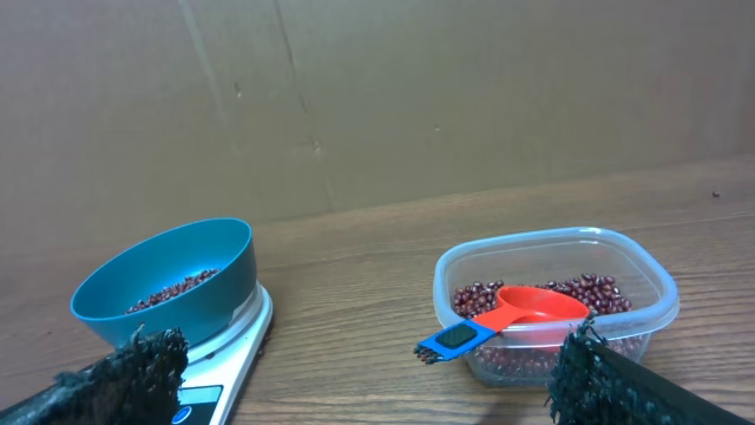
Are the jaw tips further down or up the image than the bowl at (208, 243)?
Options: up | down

down

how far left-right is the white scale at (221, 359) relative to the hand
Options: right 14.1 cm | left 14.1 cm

left 14.1 cm

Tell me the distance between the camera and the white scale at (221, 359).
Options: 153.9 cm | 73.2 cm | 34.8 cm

34.8 cm

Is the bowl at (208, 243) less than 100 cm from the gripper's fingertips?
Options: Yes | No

Yes

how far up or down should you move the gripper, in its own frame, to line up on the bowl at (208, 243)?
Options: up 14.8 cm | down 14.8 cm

down 14.8 cm

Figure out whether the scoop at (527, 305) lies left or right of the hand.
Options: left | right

right

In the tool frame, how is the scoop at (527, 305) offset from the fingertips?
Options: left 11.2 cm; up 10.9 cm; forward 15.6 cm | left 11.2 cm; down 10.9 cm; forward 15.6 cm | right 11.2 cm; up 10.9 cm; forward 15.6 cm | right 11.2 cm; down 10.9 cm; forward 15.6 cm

right 11.2 cm; down 10.9 cm; forward 15.6 cm

